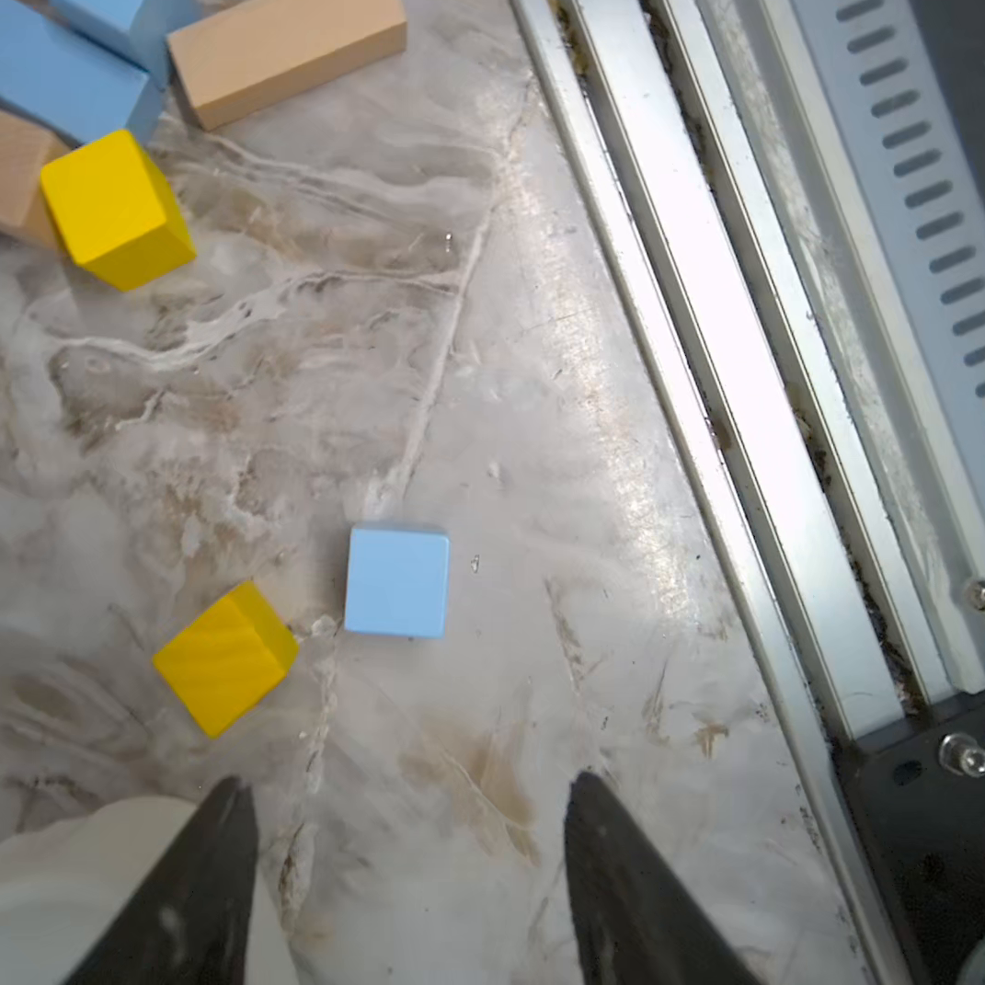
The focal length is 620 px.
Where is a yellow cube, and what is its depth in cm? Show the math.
Position in the image: (223, 660)
Edge pixels: (195, 620), (262, 697)
Size in pixels = √((262 - 195)² + (697 - 620)²) = 102 px
Real size ≈ 2.9 cm
Distance from the camera = focal length × real size / size in pixels = 620 × 2.9 / 102 = 17.6 cm
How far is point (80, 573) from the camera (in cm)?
21.3
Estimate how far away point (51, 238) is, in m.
0.20
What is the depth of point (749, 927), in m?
0.22
